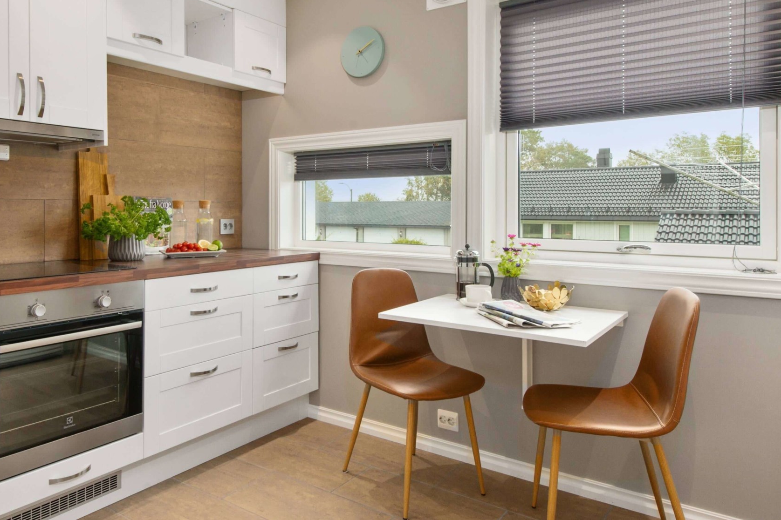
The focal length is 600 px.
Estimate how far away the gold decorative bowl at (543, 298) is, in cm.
241.8
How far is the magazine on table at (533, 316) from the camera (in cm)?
226.0
